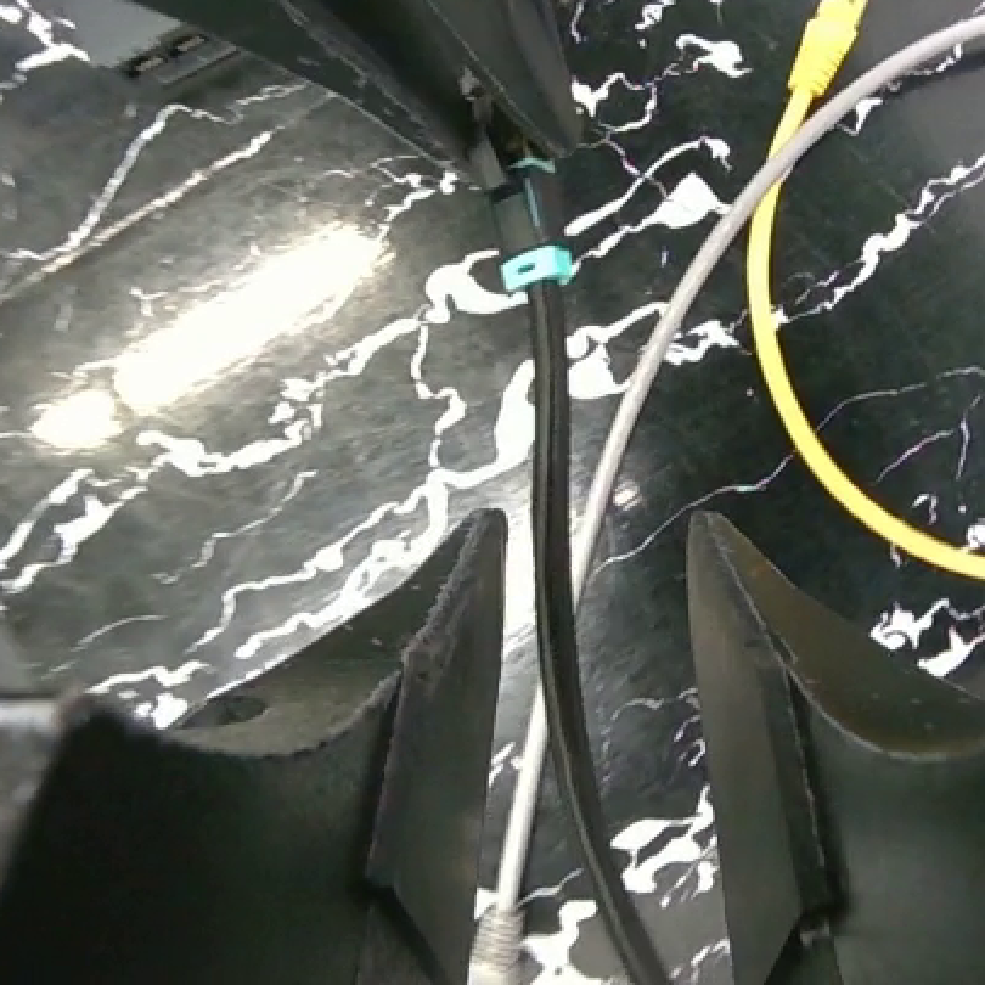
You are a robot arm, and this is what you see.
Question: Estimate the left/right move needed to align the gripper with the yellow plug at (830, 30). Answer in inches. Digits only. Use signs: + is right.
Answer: +3

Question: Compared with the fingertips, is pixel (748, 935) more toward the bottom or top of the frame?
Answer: bottom

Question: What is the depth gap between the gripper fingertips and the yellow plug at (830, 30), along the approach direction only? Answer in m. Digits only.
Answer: 0.19

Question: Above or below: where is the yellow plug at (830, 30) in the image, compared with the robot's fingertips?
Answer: above

